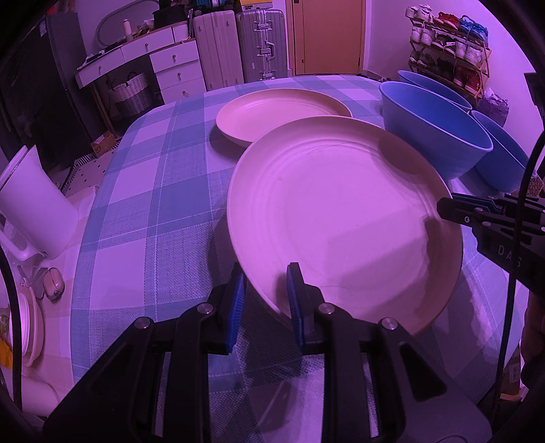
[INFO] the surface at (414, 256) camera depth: 14 centimeters
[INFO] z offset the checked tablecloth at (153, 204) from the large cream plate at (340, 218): 5 centimeters
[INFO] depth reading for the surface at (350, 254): 15 centimeters
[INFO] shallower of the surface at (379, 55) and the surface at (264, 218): the surface at (264, 218)
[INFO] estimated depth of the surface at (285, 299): 12 centimeters
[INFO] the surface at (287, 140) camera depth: 19 centimeters
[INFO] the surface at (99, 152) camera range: 119 centimeters
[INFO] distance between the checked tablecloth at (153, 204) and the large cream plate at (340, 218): 20 centimeters
